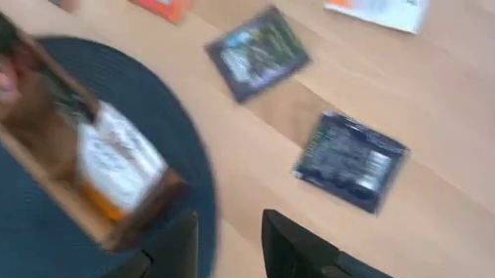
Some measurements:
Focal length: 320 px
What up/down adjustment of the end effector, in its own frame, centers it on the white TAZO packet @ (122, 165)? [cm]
It's 2.1 cm down.
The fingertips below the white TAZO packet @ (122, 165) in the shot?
Yes.
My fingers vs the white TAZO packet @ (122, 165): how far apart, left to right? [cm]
7.3 cm left, roughly.
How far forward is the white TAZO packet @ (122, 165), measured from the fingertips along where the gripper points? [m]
0.130 m.
